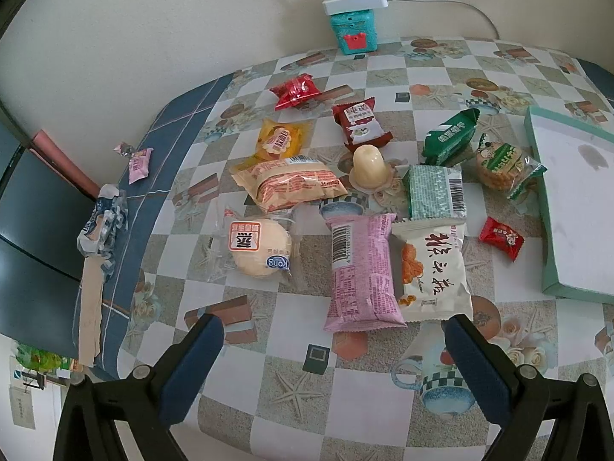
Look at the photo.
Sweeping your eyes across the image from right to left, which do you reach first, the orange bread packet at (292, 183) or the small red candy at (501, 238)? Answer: the small red candy
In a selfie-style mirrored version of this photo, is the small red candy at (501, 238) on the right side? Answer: no
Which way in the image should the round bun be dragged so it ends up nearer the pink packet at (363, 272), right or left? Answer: right
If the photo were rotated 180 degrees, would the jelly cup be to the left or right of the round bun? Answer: left
